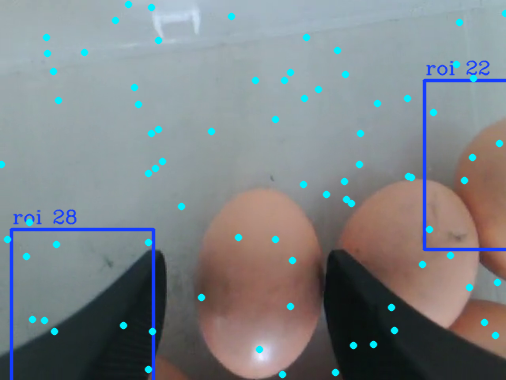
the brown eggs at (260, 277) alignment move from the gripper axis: 0.3 centimetres to the right, 0.6 centimetres up
